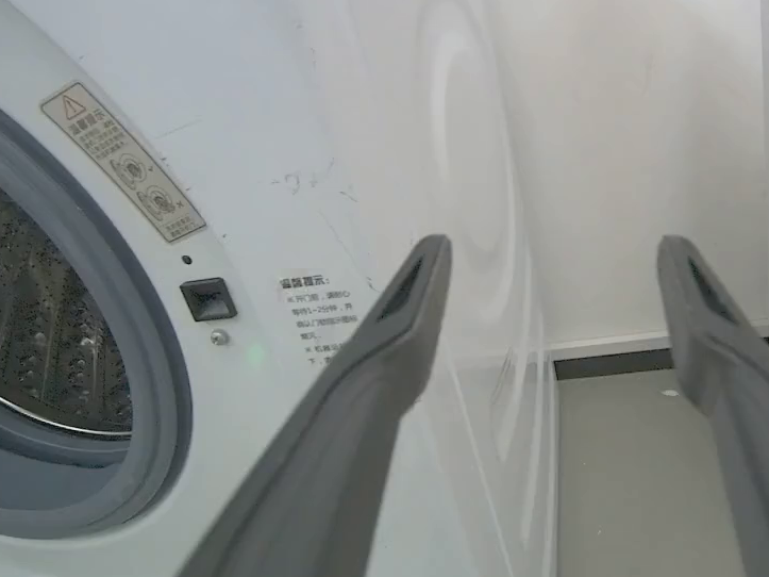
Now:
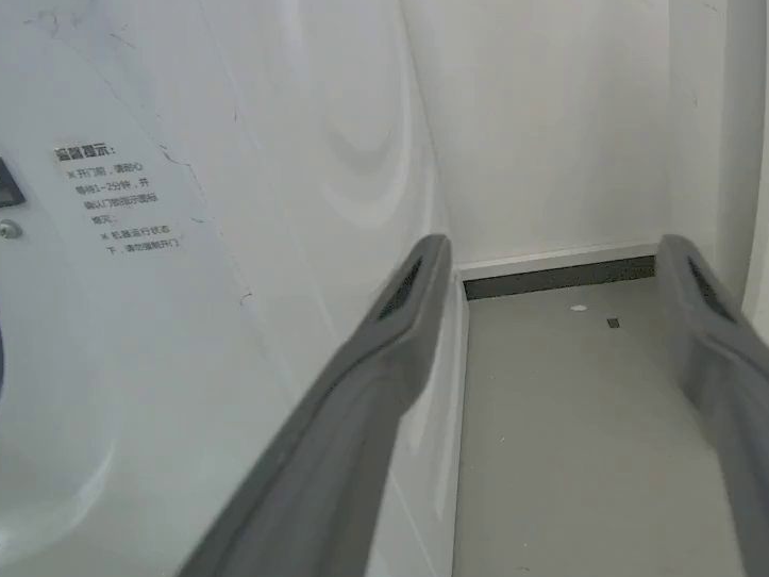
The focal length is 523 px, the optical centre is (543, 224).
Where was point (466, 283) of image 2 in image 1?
[557, 363]
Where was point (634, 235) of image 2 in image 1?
hidden
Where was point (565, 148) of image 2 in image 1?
[655, 233]
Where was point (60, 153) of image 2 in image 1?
[284, 282]
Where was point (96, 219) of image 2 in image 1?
[303, 335]
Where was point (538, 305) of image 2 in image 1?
[628, 387]
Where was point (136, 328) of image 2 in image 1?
hidden
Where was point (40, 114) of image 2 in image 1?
[273, 252]
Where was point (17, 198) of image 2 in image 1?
[231, 312]
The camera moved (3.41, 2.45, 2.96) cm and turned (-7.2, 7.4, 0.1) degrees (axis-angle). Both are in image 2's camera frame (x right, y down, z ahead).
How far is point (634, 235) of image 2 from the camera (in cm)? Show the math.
Match in image 1: hidden, so can't triangulate
Depth ≈ 83.4 cm
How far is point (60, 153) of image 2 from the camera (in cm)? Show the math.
Match in image 1: (284, 282)
Lens distortion: too large to triangulate
Depth ≈ 18.7 cm
